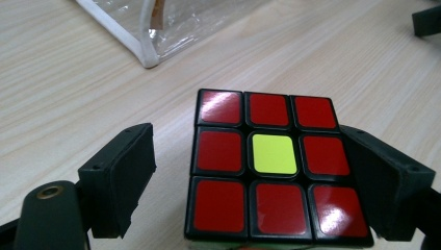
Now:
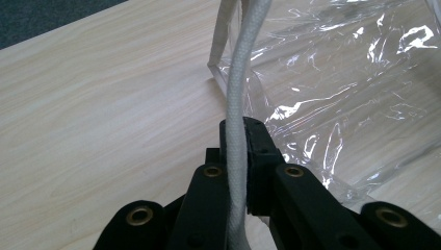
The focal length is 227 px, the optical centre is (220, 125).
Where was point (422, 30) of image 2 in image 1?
out of view
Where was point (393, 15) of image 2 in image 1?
out of view
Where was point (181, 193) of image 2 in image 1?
out of view
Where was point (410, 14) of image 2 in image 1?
out of view
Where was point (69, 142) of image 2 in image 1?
out of view
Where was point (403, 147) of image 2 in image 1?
[173, 32]
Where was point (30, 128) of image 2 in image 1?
out of view
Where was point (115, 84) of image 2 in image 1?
out of view
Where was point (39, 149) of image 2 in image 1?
out of view
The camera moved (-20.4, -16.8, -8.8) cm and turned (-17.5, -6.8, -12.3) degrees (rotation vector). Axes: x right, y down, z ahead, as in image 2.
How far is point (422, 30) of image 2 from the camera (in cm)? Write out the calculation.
In image 1: out of view, so can't triangulate
Depth by eye ≈ 29.6 cm
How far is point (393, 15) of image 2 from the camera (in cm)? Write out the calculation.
In image 1: out of view, so can't triangulate
Depth by eye ≈ 30.0 cm
